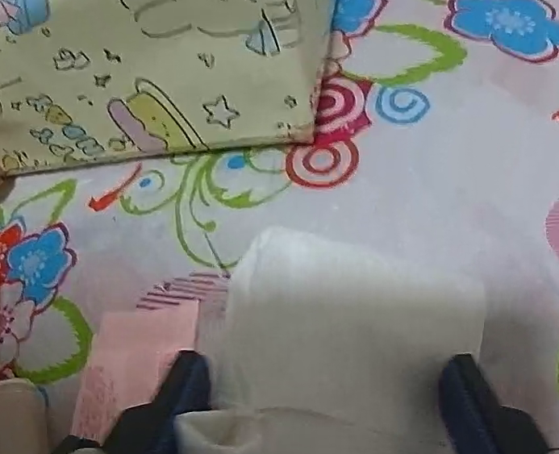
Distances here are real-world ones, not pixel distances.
A straight line from point column 528, row 40 to point column 357, row 24 would be 9.5 centimetres long.
Between point column 357, row 24 and point column 506, row 266, the more distant from the lens is point column 357, row 24.
Measured from the camera, point column 53, row 173 is 23.2 centimetres away.
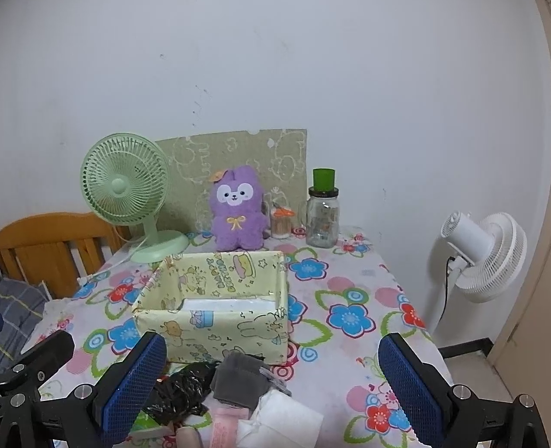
A straight line from point column 98, row 294 to point column 237, row 295 would be 32.8 centimetres long.
Between point column 460, row 151 and point column 98, row 294, the more distant from the lens is point column 460, row 151.
Measured from the camera, point column 385, row 137 is 68.2 centimetres away.
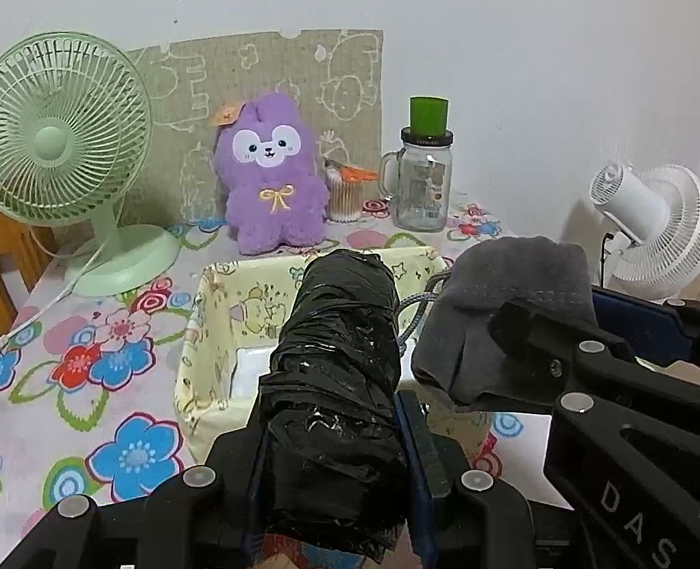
A straight line from point column 386, row 170 to point column 471, row 313 would be 49.1 centimetres long.
Between point column 386, row 170 and point column 425, row 522, the more distant from the lens is point column 386, row 170.
Measured from the camera, point column 564, row 0 is 57.2 centimetres away.
